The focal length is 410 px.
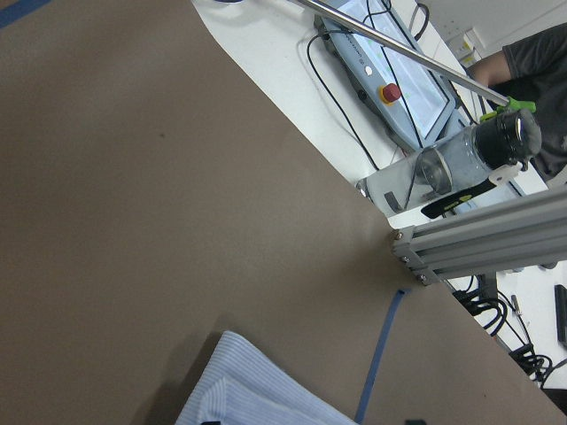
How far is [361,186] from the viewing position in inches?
23.83

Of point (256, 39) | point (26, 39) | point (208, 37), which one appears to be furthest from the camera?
point (256, 39)

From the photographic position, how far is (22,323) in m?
0.23

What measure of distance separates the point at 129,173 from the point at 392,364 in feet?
0.98

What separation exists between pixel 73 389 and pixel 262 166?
221 mm

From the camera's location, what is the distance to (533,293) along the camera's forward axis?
0.89 metres

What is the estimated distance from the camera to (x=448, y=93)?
0.82 meters

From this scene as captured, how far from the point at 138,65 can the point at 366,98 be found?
43.8 cm

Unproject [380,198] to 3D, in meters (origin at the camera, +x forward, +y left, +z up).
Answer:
(0.581, -0.136, 0.023)

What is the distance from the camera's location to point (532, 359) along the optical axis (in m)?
0.69

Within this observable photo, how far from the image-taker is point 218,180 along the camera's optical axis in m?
0.34

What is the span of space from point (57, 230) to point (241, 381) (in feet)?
0.50

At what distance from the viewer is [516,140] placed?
1.449ft

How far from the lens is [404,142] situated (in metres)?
0.69

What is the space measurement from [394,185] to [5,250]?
0.45 meters

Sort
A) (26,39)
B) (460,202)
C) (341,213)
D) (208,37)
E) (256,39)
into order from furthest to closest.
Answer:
(256,39) → (460,202) → (341,213) → (208,37) → (26,39)

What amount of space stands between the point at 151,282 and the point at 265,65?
379mm

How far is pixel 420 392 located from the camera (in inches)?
16.38

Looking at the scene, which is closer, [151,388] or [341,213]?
[151,388]

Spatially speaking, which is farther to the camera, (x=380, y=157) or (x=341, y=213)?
(x=380, y=157)

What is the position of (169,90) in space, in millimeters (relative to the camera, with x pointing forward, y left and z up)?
(329, 91, 99)

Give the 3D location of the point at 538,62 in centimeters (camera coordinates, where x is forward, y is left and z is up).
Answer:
(117.0, -72.6, 43.6)

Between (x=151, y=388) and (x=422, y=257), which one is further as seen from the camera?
(x=422, y=257)
